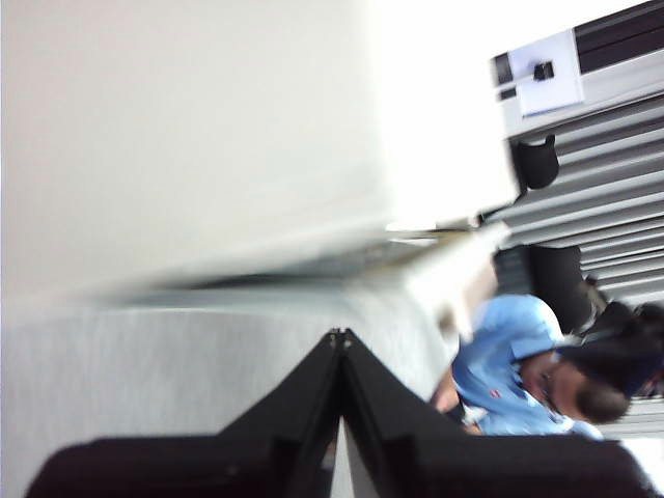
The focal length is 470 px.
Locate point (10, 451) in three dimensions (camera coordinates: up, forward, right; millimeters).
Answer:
(-89, 207, -145)

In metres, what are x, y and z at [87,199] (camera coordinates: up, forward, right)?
(0.023, 0.216, -0.115)

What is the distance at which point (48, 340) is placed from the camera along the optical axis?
0.762 ft

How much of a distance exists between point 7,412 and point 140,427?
0.074 metres

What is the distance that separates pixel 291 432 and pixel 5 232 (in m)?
0.200

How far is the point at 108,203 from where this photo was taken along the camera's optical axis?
0.709 ft

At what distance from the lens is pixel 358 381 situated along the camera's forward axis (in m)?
0.098

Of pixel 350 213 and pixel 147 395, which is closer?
pixel 350 213

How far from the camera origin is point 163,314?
0.984 feet

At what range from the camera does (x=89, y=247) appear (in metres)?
0.218

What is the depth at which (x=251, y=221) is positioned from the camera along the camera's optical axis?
0.698ft

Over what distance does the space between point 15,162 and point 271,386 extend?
24.4cm

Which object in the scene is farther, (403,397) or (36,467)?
(36,467)

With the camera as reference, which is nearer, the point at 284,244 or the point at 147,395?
the point at 284,244

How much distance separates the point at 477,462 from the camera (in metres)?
0.053

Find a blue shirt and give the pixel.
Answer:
[508, 358]

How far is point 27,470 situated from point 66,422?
0.086 feet

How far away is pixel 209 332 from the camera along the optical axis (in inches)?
13.03
